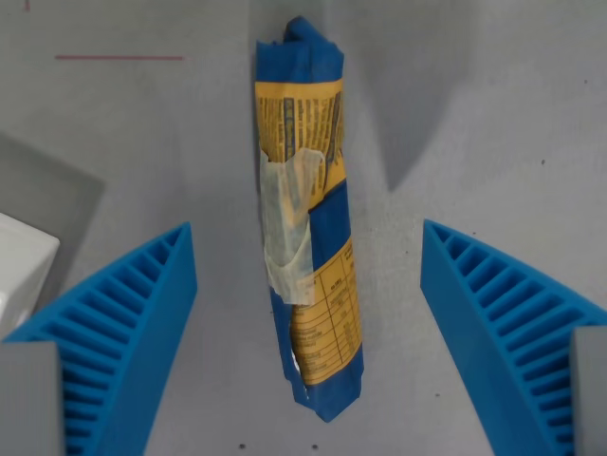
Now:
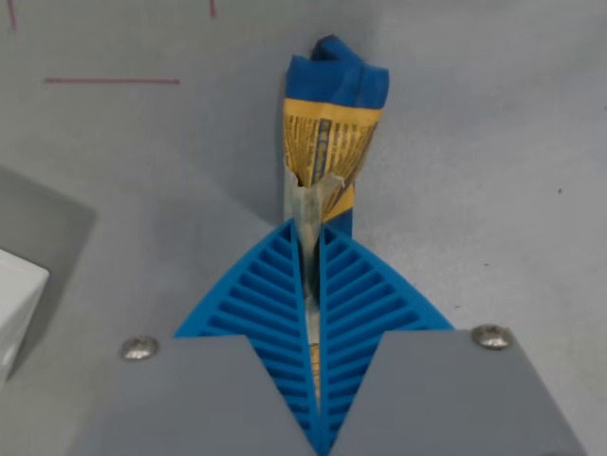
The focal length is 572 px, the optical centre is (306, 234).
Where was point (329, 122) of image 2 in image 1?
[291, 99]
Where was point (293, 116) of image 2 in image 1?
[262, 98]
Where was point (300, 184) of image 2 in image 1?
[271, 160]
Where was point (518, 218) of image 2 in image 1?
[479, 192]
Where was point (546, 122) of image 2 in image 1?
[503, 101]
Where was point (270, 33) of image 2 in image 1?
[242, 17]
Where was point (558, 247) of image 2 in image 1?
[517, 220]
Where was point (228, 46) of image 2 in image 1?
[202, 29]
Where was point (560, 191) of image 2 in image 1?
[517, 167]
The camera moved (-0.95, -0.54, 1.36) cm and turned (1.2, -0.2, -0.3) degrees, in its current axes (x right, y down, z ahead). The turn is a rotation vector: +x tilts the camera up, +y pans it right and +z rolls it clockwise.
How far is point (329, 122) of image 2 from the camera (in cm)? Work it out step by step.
In image 1: (291, 99)
Lens distortion: small
Corrected for the turn = (291, 99) rotated by (-1.2, 0.2, 0.3) degrees = (294, 112)
Disparity in x = 294 - 329 = -35 px
Pixels from centre = 294 - 306 = -12 px
Depth = (focal length × move right - pixels from centre × move ahead) / disparity = (572 × (-0.95) - (-12) × 1.36) / (-35) = (-543.4 - (-16.32)) / (-35) = -527.08 / (-35) = 15.1 cm
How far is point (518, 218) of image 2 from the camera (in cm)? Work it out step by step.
In image 1: (479, 192)
Lens distortion: small
Corrected for the turn = (479, 192) rotated by (-1.2, 0.2, 0.3) degrees = (481, 205)
Disparity in x = 481 - 518 = -37 px
Pixels from centre = 481 - 306 = 175 px
Depth = (focal length × move right - pixels from centre × move ahead) / disparity = (572 × (-0.95) - 175 × 1.36) / (-37) = (-543.4 - 238) / (-37) = -781.4 / (-37) = 21.1 cm
